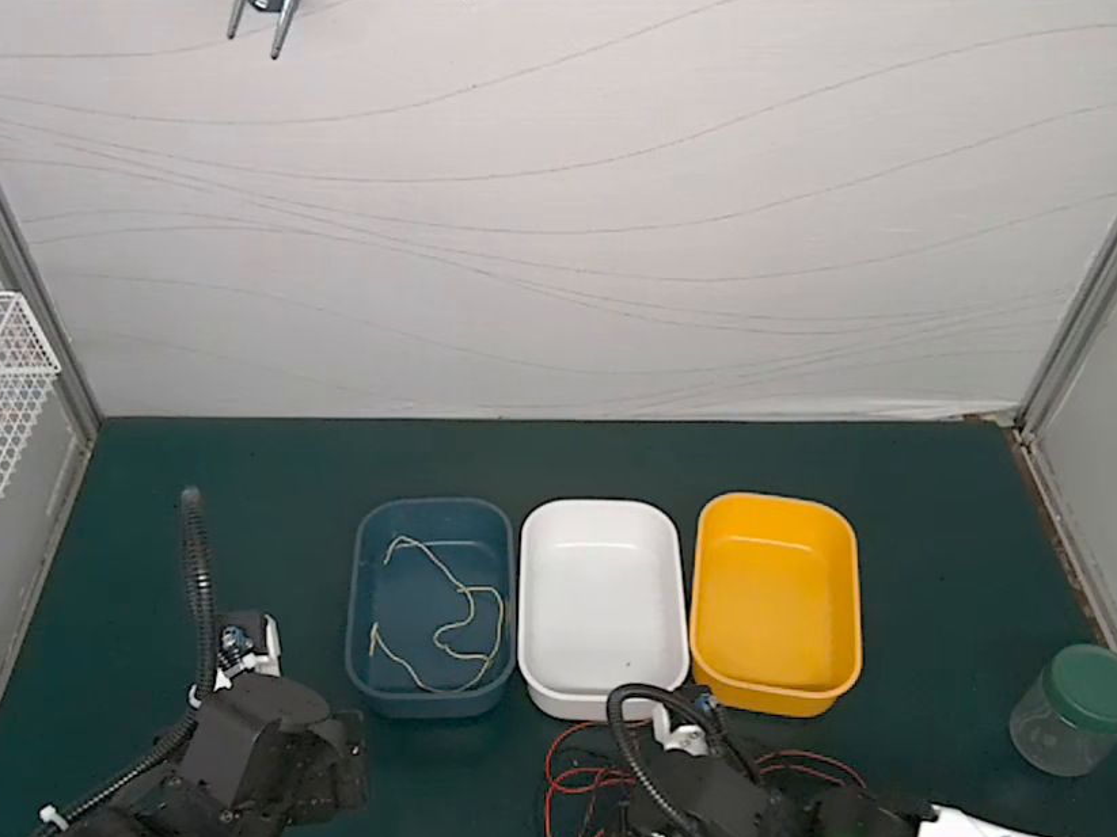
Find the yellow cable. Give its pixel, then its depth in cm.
(467, 590), 106.6 cm
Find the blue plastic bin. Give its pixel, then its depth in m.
(429, 598), 1.066 m
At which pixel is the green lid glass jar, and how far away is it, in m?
(1060, 725), 0.882 m
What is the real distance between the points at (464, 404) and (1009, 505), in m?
0.672
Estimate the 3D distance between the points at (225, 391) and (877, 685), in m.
0.826
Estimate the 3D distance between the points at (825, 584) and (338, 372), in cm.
61.5
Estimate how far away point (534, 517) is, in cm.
105.6
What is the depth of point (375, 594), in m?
1.062
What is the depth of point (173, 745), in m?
0.545
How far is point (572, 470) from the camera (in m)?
1.212
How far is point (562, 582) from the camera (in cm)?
108.2
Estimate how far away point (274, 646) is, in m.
0.677
